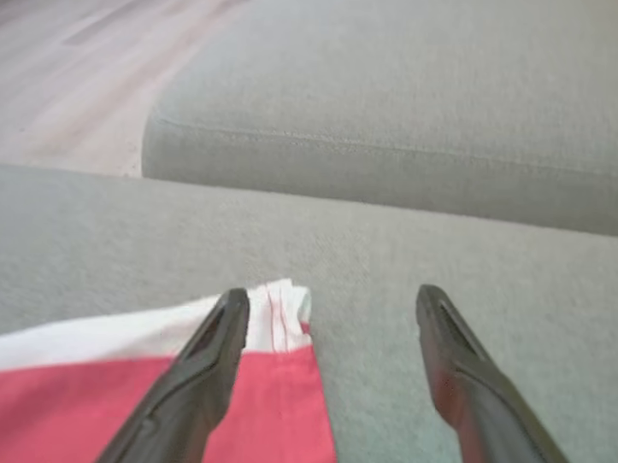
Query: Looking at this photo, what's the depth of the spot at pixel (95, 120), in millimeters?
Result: Estimated at 1165 mm.
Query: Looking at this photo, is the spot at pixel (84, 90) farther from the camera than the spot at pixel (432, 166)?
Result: yes
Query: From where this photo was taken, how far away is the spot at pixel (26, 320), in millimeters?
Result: 195 mm or so.
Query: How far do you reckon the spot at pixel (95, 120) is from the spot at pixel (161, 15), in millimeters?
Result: Best guess: 758 mm.
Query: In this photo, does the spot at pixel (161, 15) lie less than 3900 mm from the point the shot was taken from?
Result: yes
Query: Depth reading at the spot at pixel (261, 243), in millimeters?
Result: 232 mm, roughly.
